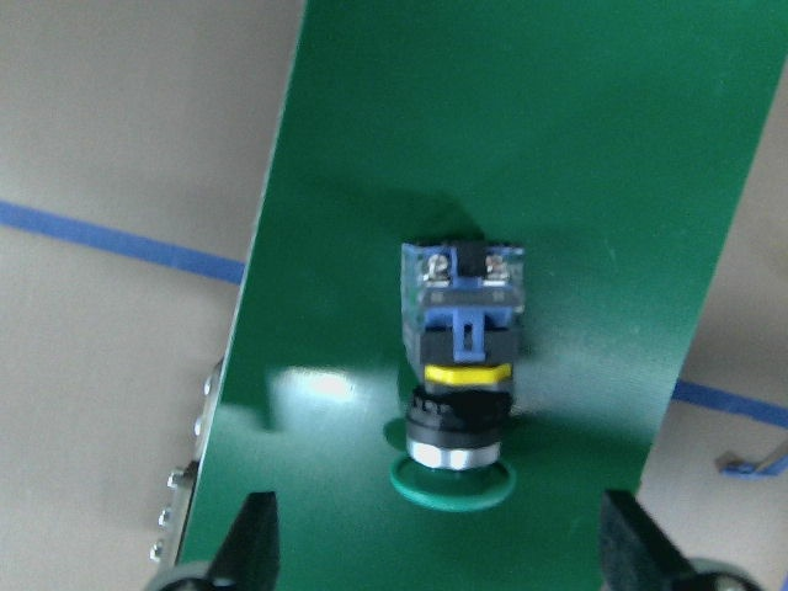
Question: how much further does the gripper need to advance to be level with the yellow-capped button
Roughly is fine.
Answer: 12 mm

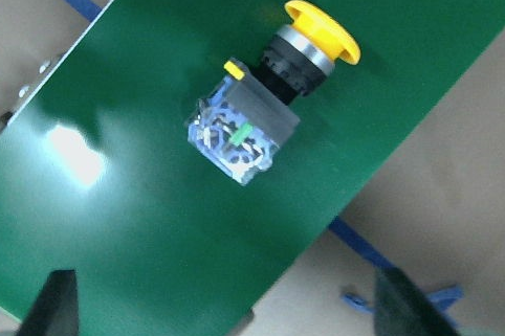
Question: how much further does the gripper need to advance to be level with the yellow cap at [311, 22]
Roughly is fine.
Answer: 55 mm

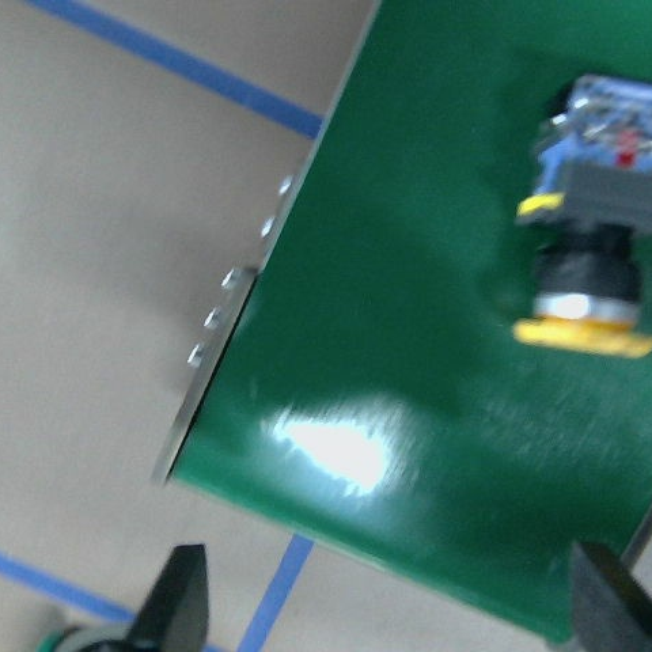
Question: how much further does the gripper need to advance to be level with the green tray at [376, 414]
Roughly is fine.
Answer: 48 mm

